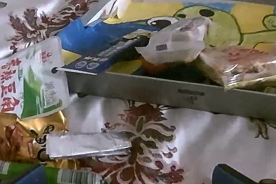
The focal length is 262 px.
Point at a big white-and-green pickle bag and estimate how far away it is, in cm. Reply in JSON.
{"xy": [10, 83], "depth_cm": 24.7}
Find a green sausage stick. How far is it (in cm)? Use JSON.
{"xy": [70, 176], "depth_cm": 19.2}
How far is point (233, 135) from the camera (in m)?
0.21
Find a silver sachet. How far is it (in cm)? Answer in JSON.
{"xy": [87, 145], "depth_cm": 21.5}
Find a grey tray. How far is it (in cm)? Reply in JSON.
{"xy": [196, 101], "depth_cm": 22.7}
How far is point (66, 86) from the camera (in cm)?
24.3
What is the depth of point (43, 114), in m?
0.23
